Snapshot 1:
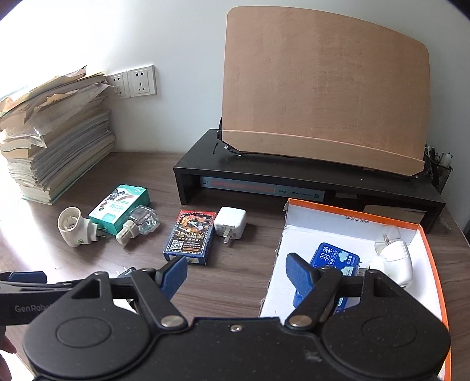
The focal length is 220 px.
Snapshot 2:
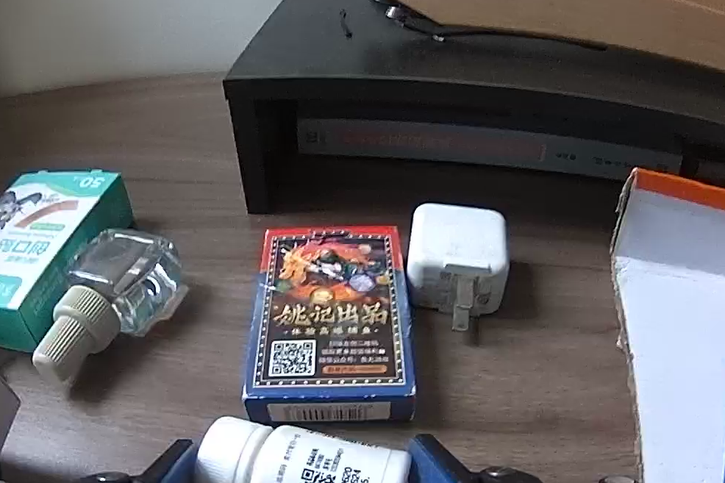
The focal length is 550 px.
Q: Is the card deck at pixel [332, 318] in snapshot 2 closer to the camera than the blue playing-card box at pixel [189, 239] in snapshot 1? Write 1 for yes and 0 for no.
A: 1
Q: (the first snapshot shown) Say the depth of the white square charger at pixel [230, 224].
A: Approx. 30.9 cm
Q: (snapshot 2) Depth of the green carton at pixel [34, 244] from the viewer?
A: Approx. 22.9 cm
